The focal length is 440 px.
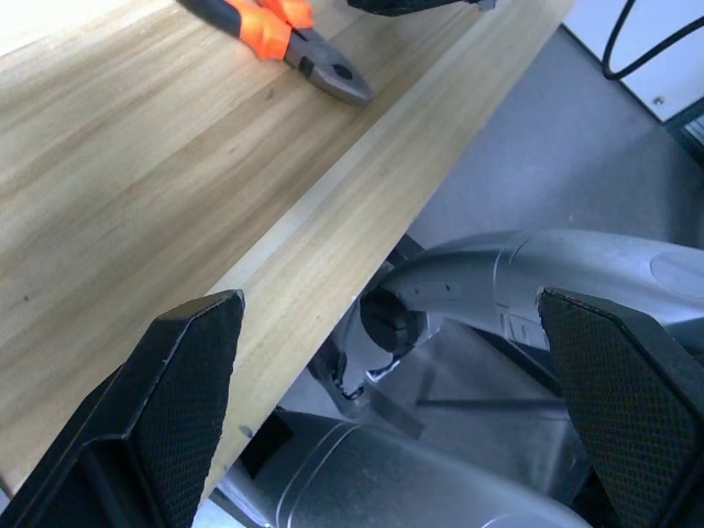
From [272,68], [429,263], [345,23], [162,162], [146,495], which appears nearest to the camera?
[146,495]

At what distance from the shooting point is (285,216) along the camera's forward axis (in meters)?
0.210

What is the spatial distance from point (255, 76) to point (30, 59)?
101mm

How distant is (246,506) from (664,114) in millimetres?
1794

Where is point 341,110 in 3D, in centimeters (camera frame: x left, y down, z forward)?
(0.5, -9.0, 24.8)

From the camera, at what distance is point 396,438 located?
26.7 cm

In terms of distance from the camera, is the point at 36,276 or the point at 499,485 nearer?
the point at 36,276

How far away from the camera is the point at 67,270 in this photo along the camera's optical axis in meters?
0.166

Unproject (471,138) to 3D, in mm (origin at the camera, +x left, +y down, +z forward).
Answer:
(-80, -86, 285)

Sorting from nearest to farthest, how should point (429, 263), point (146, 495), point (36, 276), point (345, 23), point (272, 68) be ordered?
point (146, 495) → point (36, 276) → point (272, 68) → point (345, 23) → point (429, 263)

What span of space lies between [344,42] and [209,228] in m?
0.155

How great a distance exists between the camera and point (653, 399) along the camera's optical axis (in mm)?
63

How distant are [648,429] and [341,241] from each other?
166mm

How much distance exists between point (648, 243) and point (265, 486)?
0.326 metres

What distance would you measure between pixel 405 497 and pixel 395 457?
0.082ft

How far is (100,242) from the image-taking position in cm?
17.4

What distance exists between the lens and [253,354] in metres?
0.182

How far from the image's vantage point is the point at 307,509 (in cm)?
24.6

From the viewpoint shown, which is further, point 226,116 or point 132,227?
point 226,116

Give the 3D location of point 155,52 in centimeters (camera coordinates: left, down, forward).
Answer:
(9.7, -10.8, 21.4)

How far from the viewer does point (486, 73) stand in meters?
0.316

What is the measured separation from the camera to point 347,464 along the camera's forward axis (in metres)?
0.258

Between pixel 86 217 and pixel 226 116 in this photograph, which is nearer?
pixel 86 217
